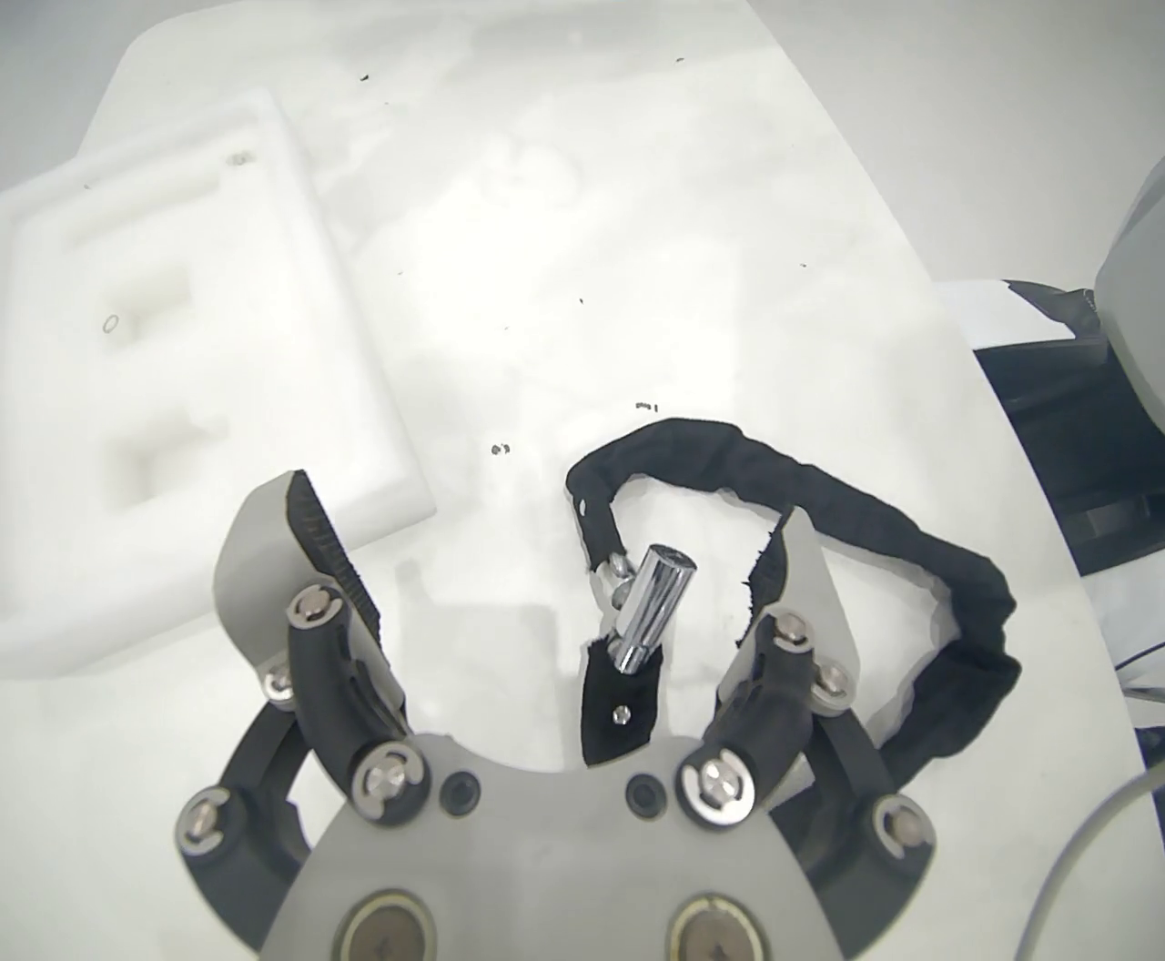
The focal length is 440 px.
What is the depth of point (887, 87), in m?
1.329
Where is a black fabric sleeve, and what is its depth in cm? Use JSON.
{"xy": [912, 533], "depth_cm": 19.3}
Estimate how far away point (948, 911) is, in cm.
15.2
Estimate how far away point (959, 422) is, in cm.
23.3
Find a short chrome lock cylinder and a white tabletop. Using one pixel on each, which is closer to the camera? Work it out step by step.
Short chrome lock cylinder: at (651, 603), depth ≈ 15.3 cm
White tabletop: at (639, 229), depth ≈ 27.6 cm
Depths: 15.3 < 27.6
Answer: short chrome lock cylinder
